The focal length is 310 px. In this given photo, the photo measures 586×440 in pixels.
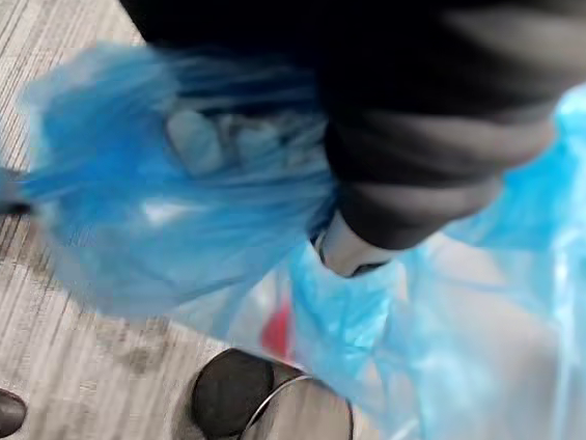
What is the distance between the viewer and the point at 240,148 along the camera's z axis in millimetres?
88

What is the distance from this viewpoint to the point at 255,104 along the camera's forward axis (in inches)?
3.16

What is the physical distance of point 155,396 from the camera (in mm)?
552

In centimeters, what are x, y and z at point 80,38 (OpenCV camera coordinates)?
(-34.5, -29.3, 54.2)

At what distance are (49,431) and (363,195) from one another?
2.139ft

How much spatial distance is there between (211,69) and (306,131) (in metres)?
0.027

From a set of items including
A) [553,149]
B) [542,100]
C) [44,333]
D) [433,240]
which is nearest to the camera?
[542,100]

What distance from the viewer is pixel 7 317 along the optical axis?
46.1 centimetres

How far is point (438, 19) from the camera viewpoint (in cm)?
3.7

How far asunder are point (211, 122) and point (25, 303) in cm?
55.8

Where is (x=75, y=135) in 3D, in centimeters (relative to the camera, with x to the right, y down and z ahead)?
(-6.2, -2.4, 9.5)

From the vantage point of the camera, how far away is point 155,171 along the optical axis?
0.324 ft

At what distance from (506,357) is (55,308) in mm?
592

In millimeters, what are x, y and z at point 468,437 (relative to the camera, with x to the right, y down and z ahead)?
(75, 93, 125)

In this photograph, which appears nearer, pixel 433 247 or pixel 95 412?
pixel 433 247

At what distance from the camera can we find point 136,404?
1.756ft

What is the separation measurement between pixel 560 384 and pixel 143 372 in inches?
23.54

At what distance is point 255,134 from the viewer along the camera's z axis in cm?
8.4

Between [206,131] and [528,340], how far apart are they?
143 mm

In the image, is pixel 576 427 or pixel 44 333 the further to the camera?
pixel 44 333

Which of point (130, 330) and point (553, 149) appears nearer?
point (553, 149)

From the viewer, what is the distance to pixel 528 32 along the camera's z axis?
0.035m

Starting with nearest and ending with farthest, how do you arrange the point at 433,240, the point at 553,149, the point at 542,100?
the point at 542,100 → the point at 553,149 → the point at 433,240
